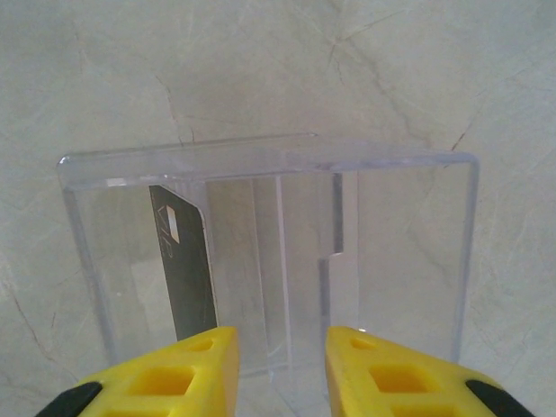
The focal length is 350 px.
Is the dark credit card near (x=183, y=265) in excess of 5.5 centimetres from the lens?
yes
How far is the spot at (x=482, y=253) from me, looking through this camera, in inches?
6.8 inches
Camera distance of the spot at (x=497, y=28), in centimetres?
14.3 centimetres
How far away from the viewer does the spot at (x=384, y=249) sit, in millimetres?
161 millimetres
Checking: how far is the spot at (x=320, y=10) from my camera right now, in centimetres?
12.8 centimetres
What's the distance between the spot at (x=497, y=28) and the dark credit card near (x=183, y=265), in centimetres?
15.5 centimetres
